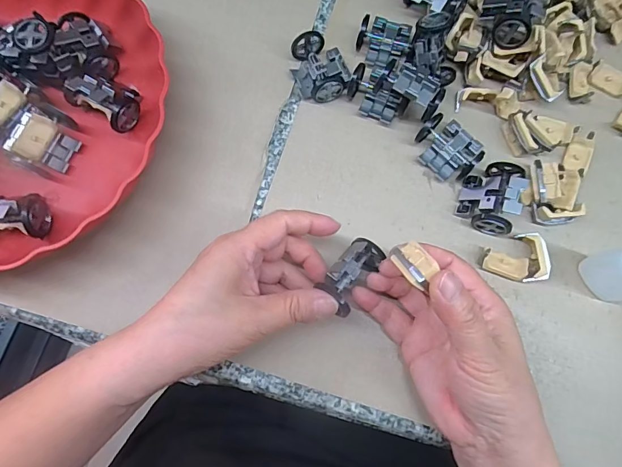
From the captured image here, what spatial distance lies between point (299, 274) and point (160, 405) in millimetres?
253

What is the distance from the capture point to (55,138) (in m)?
0.306

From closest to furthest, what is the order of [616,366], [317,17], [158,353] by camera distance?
[158,353] < [616,366] < [317,17]

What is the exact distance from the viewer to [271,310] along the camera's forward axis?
0.236 meters

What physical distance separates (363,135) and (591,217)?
18.7 centimetres

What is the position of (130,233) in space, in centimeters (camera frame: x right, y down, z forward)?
(-13.4, 0.0, 30.5)

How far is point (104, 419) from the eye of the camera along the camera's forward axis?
23.0 centimetres

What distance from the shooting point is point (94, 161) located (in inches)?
12.62

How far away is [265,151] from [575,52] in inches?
10.62

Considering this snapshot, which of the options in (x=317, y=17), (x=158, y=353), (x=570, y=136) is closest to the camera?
(x=158, y=353)

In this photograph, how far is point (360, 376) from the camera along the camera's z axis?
0.284 m

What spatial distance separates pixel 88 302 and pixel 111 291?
0.058 feet

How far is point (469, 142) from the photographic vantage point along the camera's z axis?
320 millimetres

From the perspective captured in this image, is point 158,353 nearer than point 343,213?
Yes

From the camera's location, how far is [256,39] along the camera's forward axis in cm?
35.0

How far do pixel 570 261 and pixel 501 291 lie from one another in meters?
0.060

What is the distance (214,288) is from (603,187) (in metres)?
0.308

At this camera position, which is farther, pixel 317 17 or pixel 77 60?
pixel 317 17

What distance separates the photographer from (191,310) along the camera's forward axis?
222 mm

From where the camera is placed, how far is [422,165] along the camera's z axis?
32.2 centimetres

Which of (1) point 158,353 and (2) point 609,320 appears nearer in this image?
(1) point 158,353

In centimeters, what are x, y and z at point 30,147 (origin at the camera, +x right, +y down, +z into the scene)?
(-20.2, -6.2, 29.7)

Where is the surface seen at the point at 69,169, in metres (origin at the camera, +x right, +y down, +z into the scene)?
(-0.184, -0.049, 0.315)
